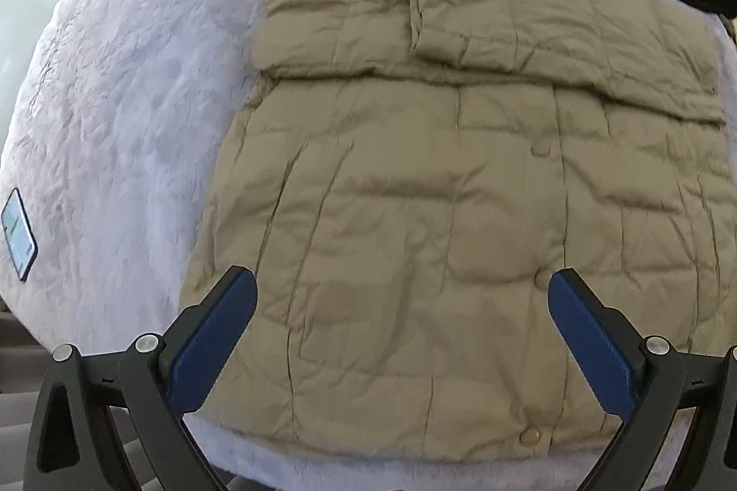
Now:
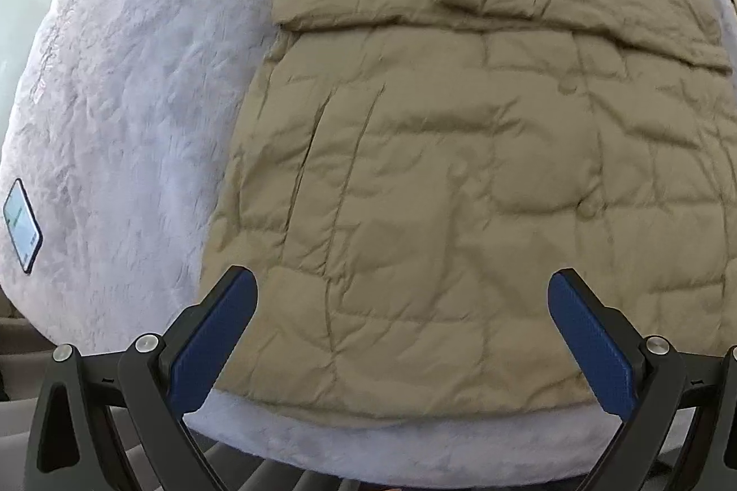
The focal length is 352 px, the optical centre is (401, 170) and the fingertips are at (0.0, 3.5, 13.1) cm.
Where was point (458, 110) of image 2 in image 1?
[420, 177]
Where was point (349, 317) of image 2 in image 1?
[307, 364]
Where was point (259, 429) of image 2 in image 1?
[228, 449]
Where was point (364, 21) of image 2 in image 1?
[338, 73]
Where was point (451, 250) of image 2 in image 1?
[404, 313]
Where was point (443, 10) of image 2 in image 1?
[419, 62]
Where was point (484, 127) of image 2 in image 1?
[446, 195]
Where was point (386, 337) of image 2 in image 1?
[339, 385]
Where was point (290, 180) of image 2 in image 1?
[260, 232]
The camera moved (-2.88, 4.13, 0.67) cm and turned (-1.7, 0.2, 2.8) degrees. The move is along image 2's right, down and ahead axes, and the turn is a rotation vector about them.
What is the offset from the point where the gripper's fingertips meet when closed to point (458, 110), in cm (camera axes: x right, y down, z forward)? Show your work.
Same point in image 1: (420, 177)
Lens distortion: small
Without the rotation = (420, 177) rotated by (1.7, -0.2, -2.8) degrees = (419, 166)
Disparity in y = 166 - 110 = 56 px
Pixels from centre = 166 - 170 = -4 px
Depth = (focal length * move down - pixels from centre * move ahead) / disparity = (352 * 4.13 - (-4) * 0.67) / 56 = (1453.76 - (-2.68)) / 56 = 1456.44 / 56 = 26.0 cm
Right of the camera = (x - centre x) * depth / focal length = (458 - 401) * 26.0 / 352 = 4.2 cm
Down from the camera = (y - centre y) * depth / focal length = (110 - 170) * 26.0 / 352 = -4.4 cm
From the fingertips = (right, down, depth) - fingertips = (4.2, -4.4, 26.0) - (0.0, 3.5, 13.1) = (4.2, -7.9, 12.9) cm
Between the fingers? no
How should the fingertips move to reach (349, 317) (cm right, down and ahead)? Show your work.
Same point in image 1: (307, 364)
Lens distortion: too large to triangulate
Depth ~ 22.4 cm
Right of the camera ~ -3.5 cm
Down from the camera ~ 10.0 cm
From the fingertips = (right, down, depth) - fingertips = (-3.5, 10.0, 22.4) - (0.0, 3.5, 13.1) = (-3.5, 6.5, 9.3) cm
Between the fingers? no
